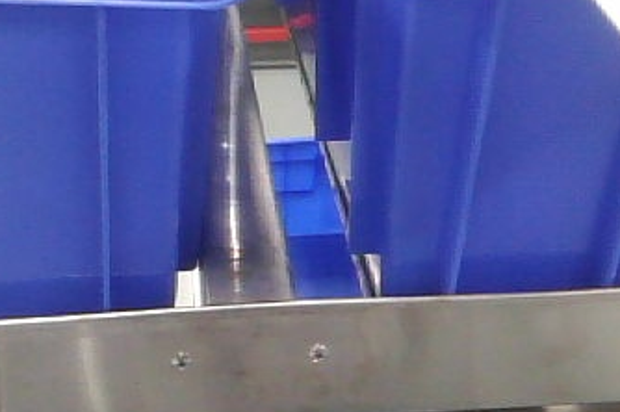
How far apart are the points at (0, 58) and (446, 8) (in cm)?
15.6
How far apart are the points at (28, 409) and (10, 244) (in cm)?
7.7
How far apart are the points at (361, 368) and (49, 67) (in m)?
0.182
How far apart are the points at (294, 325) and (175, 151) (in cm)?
9.0
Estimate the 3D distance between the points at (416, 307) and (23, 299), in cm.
16.1
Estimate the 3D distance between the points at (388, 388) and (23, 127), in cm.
19.2
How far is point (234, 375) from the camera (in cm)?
39.0
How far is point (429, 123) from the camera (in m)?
0.343
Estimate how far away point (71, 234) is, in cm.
36.1
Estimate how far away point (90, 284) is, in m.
0.374
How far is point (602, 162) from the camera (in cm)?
36.2
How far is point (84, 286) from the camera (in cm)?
37.5
